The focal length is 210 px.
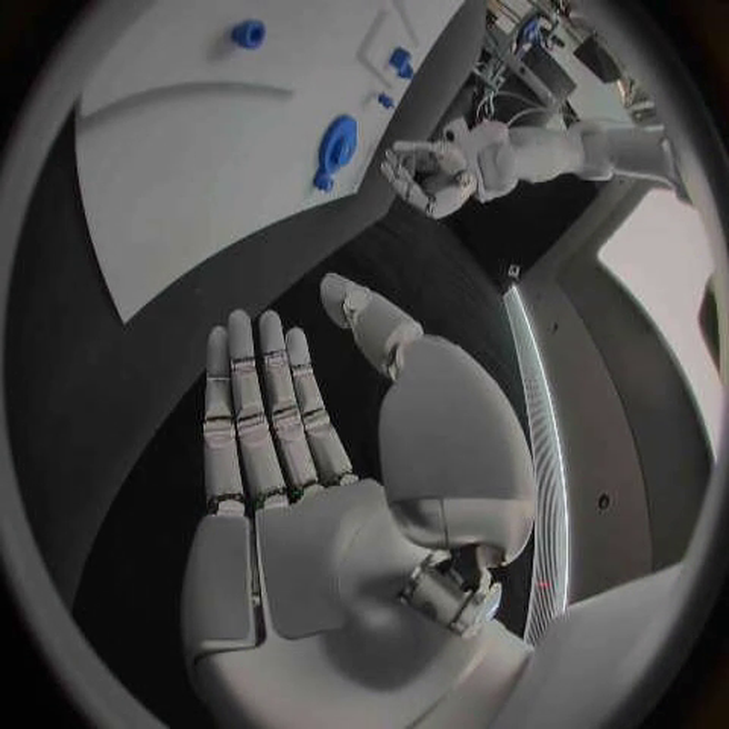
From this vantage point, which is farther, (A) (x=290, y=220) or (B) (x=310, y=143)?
(A) (x=290, y=220)

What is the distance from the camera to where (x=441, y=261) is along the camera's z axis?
174.9 centimetres

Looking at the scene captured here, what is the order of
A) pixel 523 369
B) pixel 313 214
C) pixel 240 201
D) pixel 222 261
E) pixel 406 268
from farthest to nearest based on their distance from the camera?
1. pixel 523 369
2. pixel 406 268
3. pixel 313 214
4. pixel 222 261
5. pixel 240 201

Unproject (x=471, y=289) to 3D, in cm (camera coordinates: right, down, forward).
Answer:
(116.1, -61.7, 187.0)

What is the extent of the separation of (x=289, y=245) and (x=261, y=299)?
0.275 ft

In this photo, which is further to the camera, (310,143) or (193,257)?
(310,143)

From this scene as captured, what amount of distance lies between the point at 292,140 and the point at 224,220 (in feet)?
0.28

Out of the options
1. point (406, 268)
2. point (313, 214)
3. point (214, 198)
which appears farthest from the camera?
point (406, 268)

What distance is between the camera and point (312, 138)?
0.16 m

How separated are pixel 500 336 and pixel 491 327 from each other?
181 mm

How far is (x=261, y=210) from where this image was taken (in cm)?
16.8

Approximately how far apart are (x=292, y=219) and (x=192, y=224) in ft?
0.50

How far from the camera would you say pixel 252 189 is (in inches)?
5.45

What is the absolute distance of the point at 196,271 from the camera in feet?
0.47

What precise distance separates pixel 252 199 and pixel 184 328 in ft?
0.42

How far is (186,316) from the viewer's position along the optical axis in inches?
6.32

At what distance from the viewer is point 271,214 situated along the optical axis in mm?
187

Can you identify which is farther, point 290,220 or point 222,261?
point 290,220

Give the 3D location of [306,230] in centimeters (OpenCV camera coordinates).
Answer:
(-8.4, -16.9, 28.9)

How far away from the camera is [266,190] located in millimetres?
155

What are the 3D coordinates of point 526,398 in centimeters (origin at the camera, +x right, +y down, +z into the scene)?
(170.8, 28.8, 166.2)

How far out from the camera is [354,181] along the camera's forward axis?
311 mm
